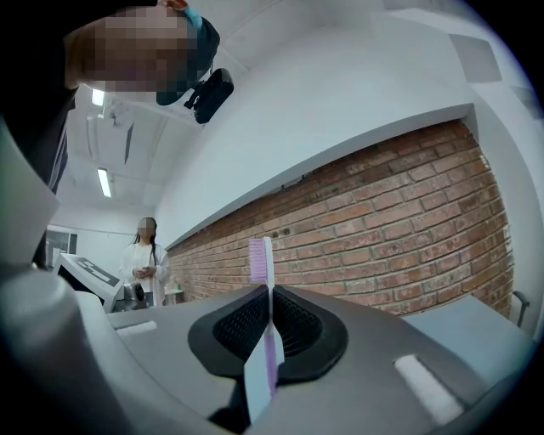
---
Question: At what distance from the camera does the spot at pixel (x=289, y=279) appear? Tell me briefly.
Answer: Around 0.576 meters.

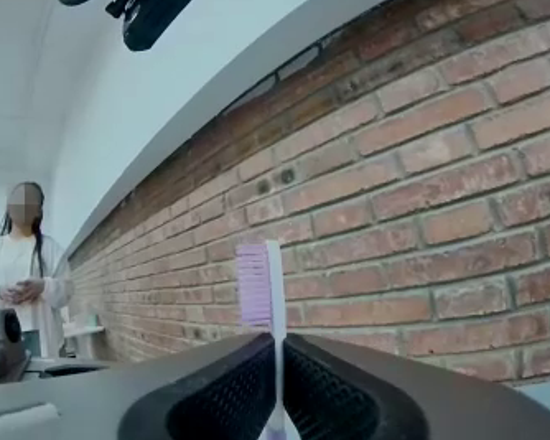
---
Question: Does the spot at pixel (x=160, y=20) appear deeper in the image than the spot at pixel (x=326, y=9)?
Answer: no

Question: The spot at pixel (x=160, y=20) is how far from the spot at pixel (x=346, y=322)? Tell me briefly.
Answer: roughly 0.489 meters

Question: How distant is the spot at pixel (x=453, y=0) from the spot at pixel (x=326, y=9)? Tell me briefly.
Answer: Approximately 0.229 meters.

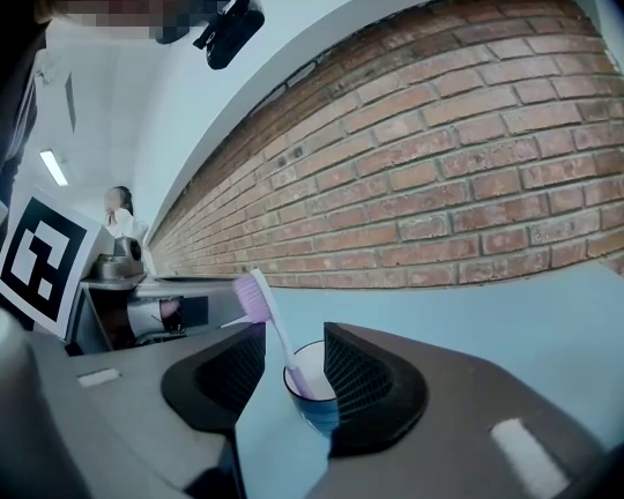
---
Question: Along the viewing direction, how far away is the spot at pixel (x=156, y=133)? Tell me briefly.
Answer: Roughly 0.897 meters.

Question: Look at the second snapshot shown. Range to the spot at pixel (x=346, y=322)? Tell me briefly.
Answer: Roughly 0.428 meters.

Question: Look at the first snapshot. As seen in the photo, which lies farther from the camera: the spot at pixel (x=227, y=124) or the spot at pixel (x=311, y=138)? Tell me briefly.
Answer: Looks like the spot at pixel (x=227, y=124).

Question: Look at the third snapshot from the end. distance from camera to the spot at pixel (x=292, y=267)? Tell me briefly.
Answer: 0.576 meters.

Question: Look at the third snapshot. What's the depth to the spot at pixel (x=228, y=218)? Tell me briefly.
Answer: I'd say 0.761 meters.

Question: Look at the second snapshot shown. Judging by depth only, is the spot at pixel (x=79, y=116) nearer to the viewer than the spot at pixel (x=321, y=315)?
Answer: no

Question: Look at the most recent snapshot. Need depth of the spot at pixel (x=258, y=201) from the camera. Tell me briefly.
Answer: Its depth is about 0.620 meters.

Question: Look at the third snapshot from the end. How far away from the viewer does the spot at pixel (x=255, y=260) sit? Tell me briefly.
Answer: The depth is 0.105 meters.

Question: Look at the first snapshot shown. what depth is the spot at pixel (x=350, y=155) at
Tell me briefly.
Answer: Roughly 0.478 meters from the viewpoint.

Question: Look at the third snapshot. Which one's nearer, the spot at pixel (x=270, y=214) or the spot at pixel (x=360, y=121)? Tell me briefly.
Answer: Should be the spot at pixel (x=360, y=121).

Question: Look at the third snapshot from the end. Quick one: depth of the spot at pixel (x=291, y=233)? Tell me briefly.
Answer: I'd estimate 0.605 meters.

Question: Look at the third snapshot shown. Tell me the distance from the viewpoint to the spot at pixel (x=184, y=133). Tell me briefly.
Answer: I'd estimate 0.604 meters.

